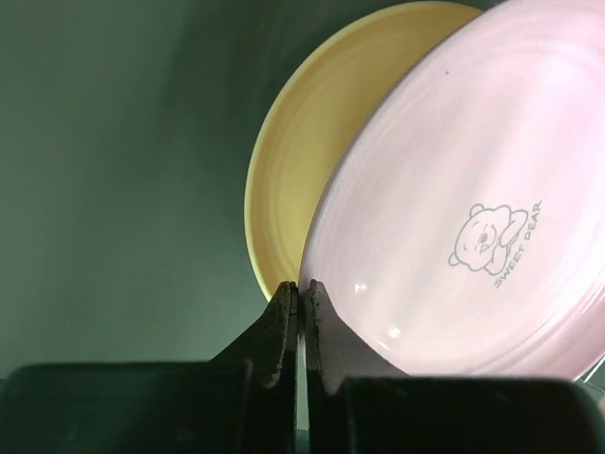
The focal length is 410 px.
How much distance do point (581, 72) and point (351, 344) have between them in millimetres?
138

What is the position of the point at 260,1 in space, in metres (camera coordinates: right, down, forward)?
(-0.021, -0.114, 0.210)

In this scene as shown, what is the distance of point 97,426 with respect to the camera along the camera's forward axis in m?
0.031

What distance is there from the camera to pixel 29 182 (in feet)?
0.690

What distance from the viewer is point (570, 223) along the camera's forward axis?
0.185 m

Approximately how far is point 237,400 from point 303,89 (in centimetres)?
17.9

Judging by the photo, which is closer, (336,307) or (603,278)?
(336,307)

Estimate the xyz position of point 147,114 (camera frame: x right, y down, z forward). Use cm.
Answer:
(-8.0, -5.8, 21.3)

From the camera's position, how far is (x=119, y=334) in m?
0.246

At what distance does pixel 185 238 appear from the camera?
0.777 feet

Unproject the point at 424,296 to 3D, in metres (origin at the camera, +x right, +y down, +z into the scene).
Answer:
(0.054, 0.031, 0.181)

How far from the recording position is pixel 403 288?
6.90 inches

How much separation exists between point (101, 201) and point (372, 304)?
154mm

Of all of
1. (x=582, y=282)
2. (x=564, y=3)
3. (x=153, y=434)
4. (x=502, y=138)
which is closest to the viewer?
(x=153, y=434)

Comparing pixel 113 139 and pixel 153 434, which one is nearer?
pixel 153 434

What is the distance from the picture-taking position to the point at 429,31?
21.2 cm

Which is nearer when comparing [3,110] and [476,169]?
[476,169]

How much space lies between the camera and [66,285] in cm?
23.0

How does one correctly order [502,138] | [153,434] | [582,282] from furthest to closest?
[582,282] → [502,138] → [153,434]

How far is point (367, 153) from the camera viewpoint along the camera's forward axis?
130 millimetres

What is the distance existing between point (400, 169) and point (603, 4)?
0.268 ft

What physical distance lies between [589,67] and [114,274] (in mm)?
244

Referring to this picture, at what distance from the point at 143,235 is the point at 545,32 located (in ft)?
0.676
